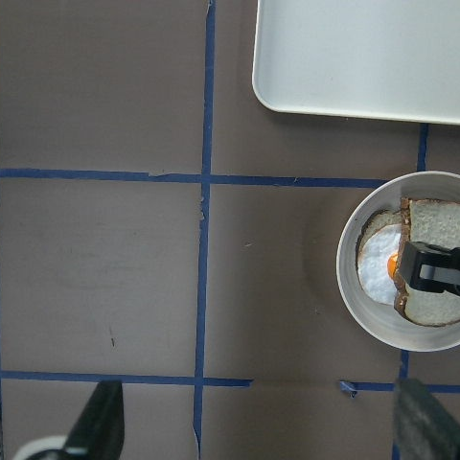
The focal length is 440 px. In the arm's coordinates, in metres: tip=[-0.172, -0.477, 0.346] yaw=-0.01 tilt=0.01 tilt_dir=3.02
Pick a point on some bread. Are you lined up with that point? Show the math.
Bread: at (448, 224)
Spot straight below the gripper: (234, 249)
Offset right in the picture ≈ 0.224 m
Offset up in the picture ≈ 0.030 m
Picture right, in the arm's axes = (cos(yaw), sin(yaw)) = (cos(-0.01), sin(-0.01)) = (1.000, -0.010)
Picture up, in the arm's axes = (-sin(yaw), cos(yaw)) = (0.010, 1.000)
Move = offset right × picture right + offset up × picture up = 0.224 × (1.000, -0.010) + 0.030 × (0.010, 1.000) = (0.224, 0.028) m
Target = tip + move = (-0.172, -0.477) + (0.224, 0.028) = (0.052, -0.449) m
Distance to move = √(0.224² + 0.028²) = 0.226 m
Lined up (within 0.02 m)? 0.226 ≥ 0.02, so no
